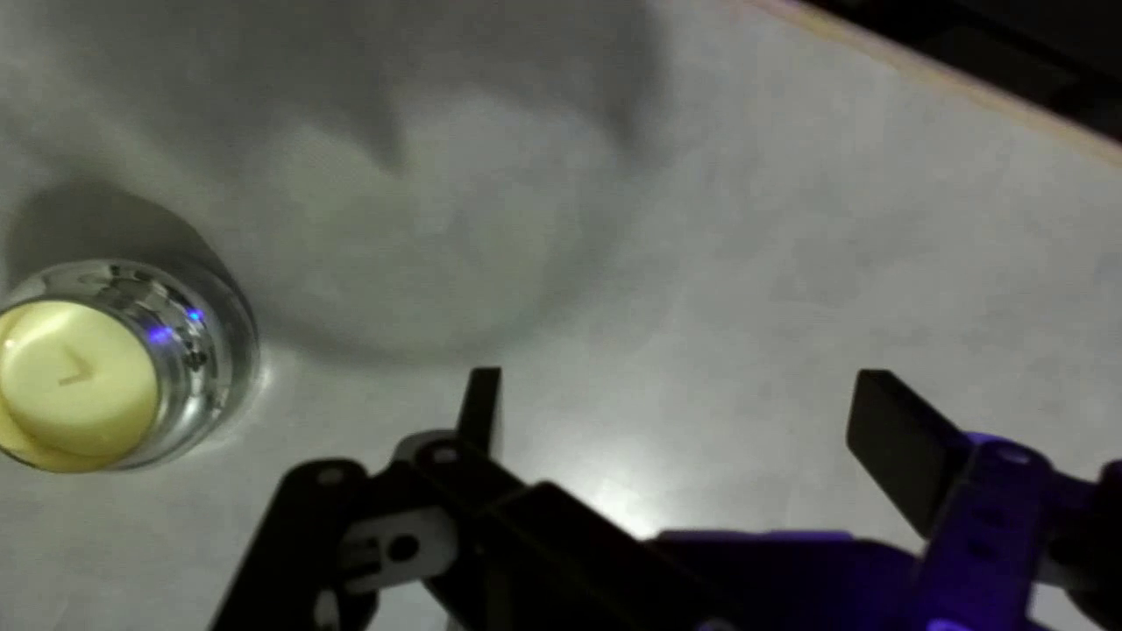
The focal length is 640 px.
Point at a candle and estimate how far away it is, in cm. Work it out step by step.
Location: (80, 391)
Endpoints: (79, 304), (79, 470)
Apparent size = 470 - 304 = 166 px
Real size: about 5.4 cm
Distance from the camera = focal length * real size / apparent size = 640 * 5.4 / 166 = 20.8 cm
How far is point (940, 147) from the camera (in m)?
0.281
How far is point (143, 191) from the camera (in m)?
0.247
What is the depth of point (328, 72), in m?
0.248
